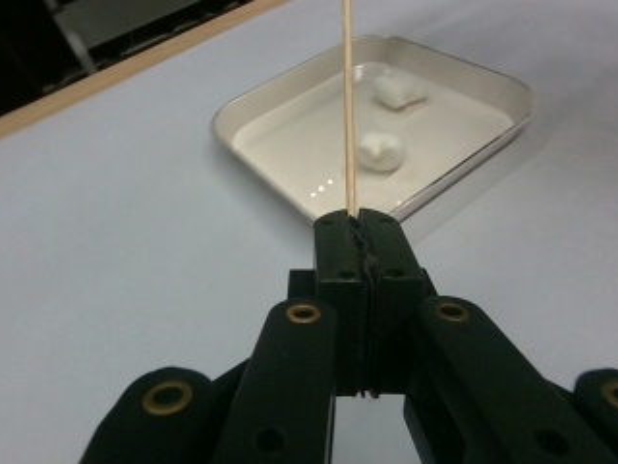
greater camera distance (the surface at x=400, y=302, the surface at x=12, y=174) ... surface at x=12, y=174
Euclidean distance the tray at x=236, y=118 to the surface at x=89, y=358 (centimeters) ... 17
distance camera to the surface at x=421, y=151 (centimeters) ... 24
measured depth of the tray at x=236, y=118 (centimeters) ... 28
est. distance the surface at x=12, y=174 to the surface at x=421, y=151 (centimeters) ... 29
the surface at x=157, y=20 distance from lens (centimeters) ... 162
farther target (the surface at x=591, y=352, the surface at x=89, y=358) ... surface at x=89, y=358
